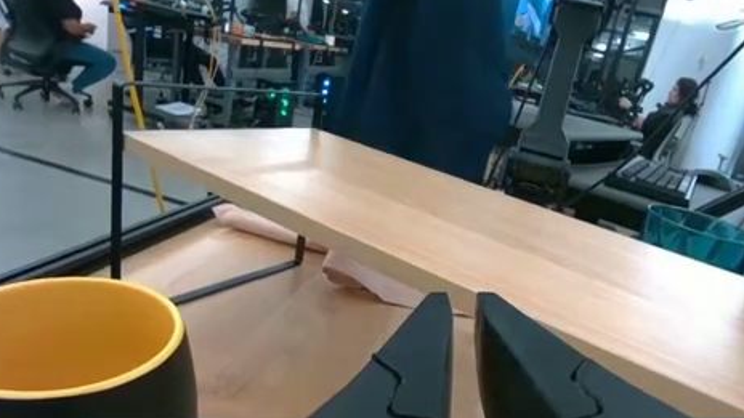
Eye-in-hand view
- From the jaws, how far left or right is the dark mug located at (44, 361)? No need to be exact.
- 178 mm to the left, approximately.
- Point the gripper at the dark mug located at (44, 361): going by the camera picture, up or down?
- Camera frame says down.
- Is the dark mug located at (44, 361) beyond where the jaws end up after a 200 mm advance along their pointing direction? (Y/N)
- N
